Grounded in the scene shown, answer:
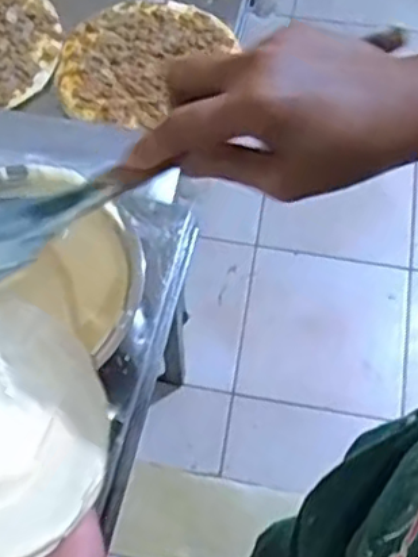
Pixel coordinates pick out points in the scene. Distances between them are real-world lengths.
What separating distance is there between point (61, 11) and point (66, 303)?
484 mm

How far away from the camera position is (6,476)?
1.285 feet

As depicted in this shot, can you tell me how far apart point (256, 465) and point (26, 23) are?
0.893m

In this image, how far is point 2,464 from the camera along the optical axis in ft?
1.290

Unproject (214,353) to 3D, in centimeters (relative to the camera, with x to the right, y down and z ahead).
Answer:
(0.9, 14.0, 148.9)

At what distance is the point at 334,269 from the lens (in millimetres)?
1567

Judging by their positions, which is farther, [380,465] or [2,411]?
[380,465]

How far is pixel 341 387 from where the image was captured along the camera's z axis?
148.5 centimetres

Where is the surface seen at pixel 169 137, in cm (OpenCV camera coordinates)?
(-1.9, -6.9, 37.6)

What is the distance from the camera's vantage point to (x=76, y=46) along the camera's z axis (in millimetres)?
868

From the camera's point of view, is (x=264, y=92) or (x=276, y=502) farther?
(x=276, y=502)

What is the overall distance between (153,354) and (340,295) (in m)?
0.933

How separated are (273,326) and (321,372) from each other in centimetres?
12.3

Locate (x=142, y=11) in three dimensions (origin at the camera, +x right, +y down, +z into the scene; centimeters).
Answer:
(-7.7, -31.2, 88.7)

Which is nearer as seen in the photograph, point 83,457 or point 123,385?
point 83,457

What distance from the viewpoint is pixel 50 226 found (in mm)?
411

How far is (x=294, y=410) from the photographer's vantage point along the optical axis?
1470mm

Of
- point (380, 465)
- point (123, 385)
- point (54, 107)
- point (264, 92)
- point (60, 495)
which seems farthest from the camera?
point (54, 107)

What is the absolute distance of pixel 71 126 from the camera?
78.6 centimetres

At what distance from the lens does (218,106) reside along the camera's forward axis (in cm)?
35.6

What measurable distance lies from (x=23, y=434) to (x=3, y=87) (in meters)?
0.552

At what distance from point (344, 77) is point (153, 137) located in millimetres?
96

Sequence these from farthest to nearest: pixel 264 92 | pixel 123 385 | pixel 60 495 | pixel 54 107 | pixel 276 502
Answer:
pixel 276 502
pixel 54 107
pixel 123 385
pixel 60 495
pixel 264 92
